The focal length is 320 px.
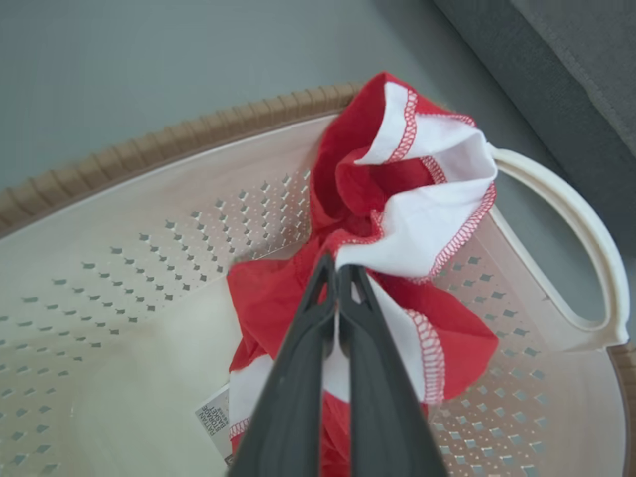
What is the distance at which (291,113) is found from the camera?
0.15 m

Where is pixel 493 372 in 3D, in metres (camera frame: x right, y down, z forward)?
(0.113, 0.086, 0.194)

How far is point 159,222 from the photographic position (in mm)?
163

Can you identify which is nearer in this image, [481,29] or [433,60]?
[481,29]

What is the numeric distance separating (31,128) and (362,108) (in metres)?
0.26

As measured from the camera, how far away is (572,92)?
26.8 centimetres

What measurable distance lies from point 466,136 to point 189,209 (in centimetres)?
14.2

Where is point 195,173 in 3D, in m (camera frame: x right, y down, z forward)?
(-0.055, -0.029, 0.148)

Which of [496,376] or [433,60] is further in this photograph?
[433,60]

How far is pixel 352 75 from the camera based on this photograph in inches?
14.07

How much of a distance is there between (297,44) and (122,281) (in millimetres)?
300

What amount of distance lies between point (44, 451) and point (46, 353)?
0.06m

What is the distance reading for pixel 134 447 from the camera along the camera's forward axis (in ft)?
0.69

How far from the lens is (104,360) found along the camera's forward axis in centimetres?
21.8

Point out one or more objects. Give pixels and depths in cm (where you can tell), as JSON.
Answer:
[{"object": "paper label", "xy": [214, 418], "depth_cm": 22.9}, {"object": "clothing", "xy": [420, 218]}, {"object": "basket", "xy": [109, 159], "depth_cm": 12.2}]

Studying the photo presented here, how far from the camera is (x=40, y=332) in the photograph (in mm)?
165

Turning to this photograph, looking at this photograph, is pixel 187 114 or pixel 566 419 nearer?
pixel 566 419

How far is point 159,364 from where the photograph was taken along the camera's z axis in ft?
0.76
